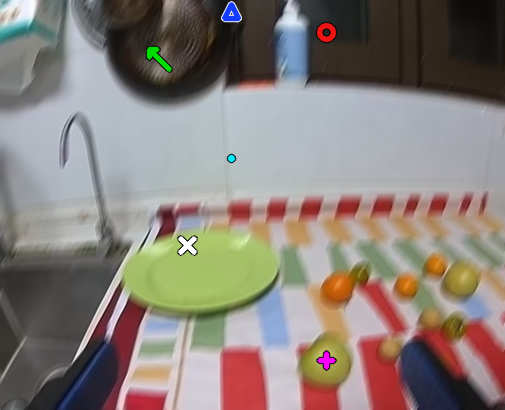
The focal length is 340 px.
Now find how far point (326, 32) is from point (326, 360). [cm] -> Close to 61.5 cm.
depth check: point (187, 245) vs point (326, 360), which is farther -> It's point (187, 245).
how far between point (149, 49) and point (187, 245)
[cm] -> Straight line: 33.6 cm.
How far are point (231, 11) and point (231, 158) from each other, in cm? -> My estimate is 27.7 cm.
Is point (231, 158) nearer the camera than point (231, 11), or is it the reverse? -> Looks like point (231, 11).
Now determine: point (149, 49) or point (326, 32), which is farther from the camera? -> Looks like point (326, 32).
